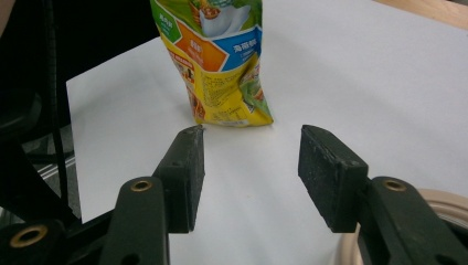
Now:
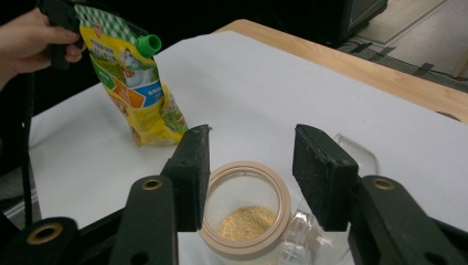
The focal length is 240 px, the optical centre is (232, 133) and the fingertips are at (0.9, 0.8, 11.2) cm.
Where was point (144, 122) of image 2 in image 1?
[217, 92]
